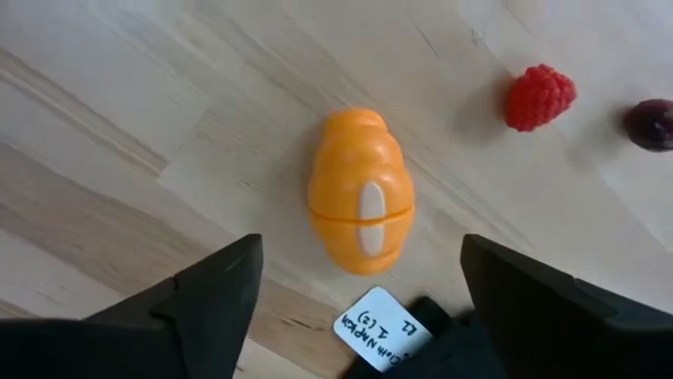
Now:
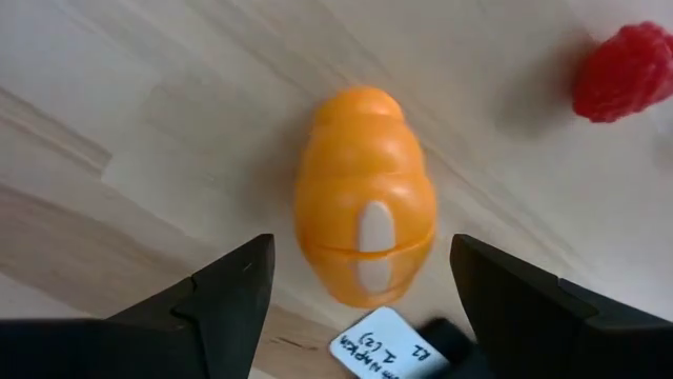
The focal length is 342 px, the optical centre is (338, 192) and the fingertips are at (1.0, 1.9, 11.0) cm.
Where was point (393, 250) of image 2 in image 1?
[385, 218]
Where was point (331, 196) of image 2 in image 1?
[340, 180]
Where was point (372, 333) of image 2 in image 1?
[368, 311]
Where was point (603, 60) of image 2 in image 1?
[519, 89]
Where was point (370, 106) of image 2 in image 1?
[364, 120]
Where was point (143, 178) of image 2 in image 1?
[191, 180]
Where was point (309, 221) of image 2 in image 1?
[321, 203]
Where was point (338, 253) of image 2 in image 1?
[344, 222]
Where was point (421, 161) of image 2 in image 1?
[401, 157]
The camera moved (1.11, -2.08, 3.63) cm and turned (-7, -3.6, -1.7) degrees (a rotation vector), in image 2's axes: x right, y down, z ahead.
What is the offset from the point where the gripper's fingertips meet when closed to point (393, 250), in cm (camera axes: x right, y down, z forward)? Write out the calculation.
Match in image 1: (385, 218)
Lens distortion: small
With the camera's turn undone = (385, 218) rotated by (7, 3.6, 1.7) degrees = (407, 178)
Disparity in y = 178 - 250 = -72 px
Pixels from centre = 178 - 192 = -14 px
Depth = (focal length * move down - pixels from centre * move ahead) / disparity = (342 * (-2.08) - (-14) * 3.63) / (-72) = (-711.36 - (-50.82)) / (-72) = -660.54 / (-72) = 9.2 cm
Right of the camera = (x - centre x) * depth / focal length = (393 - 338) * 9.2 / 342 = 1.5 cm
Down from the camera = (y - centre y) * depth / focal length = (250 - 192) * 9.2 / 342 = 1.6 cm
Offset = (right, down, depth) - fingertips = (1.5, 1.6, 9.2) - (1.0, 1.9, 11.0) = (0.5, -0.3, -1.8) cm
Is that point where the fingertips would close? yes
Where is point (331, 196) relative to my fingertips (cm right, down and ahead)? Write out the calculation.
Match in image 1: (340, 180)
Lens distortion: small
With the camera's turn undone = (340, 180) rotated by (7, 3.6, 1.7) degrees = (363, 138)
Disparity in y = 138 - 196 = -58 px
Pixels from centre = 138 - 192 = -54 px
Depth = (focal length * move down - pixels from centre * move ahead) / disparity = (342 * (-2.08) - (-54) * 3.63) / (-58) = (-711.36 - (-196.02)) / (-58) = -515.34 / (-58) = 8.9 cm
Right of the camera = (x - centre x) * depth / focal length = (331 - 338) * 8.9 / 342 = -0.2 cm
Down from the camera = (y - centre y) * depth / focal length = (196 - 192) * 8.9 / 342 = 0.1 cm
Offset = (right, down, depth) - fingertips = (-0.2, 0.1, 8.9) - (1.0, 1.9, 11.0) = (-1.2, -1.8, -2.1) cm
Is that point where the fingertips would close? no
